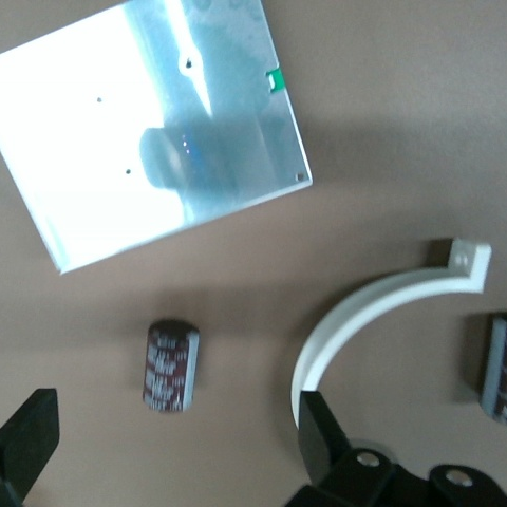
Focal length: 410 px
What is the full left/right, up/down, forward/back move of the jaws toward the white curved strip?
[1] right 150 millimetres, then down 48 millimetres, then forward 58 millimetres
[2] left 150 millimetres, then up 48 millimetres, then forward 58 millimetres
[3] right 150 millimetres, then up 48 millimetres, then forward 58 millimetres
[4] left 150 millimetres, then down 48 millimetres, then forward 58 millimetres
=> 3
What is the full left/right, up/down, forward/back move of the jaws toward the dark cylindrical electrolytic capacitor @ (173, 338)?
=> Left 6 millimetres, then up 12 millimetres, then forward 63 millimetres
